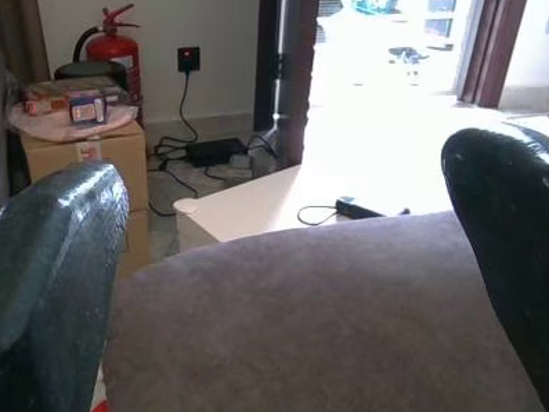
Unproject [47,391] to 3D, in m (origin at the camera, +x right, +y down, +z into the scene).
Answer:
(-0.026, 0.021, 0.061)

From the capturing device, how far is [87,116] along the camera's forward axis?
1038 mm

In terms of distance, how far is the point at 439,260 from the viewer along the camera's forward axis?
52.2 cm

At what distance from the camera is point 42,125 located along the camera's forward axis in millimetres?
1042

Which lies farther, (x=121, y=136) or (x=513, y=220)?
(x=121, y=136)

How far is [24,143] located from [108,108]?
17.9cm

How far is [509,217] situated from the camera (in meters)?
0.085

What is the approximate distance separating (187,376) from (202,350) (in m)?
0.022

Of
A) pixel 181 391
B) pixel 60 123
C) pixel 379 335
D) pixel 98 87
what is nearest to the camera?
pixel 181 391

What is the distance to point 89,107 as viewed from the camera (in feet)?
3.388

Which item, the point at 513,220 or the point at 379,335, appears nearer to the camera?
the point at 513,220

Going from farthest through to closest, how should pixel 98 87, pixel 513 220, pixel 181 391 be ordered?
1. pixel 98 87
2. pixel 181 391
3. pixel 513 220

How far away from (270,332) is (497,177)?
1.169ft

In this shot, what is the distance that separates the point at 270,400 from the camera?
39.8cm

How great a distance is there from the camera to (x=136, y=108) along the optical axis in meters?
1.134

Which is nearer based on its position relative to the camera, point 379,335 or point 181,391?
point 181,391

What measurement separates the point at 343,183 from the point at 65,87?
2.092ft

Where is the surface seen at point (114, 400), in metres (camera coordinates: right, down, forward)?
(-0.125, 0.150, 0.423)

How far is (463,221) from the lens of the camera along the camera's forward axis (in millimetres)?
102

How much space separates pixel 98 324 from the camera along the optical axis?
0.250 feet

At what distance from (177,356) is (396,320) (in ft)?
0.583

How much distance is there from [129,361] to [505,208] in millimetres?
387

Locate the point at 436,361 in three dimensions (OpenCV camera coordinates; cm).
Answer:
(12.6, 12.2, 44.7)
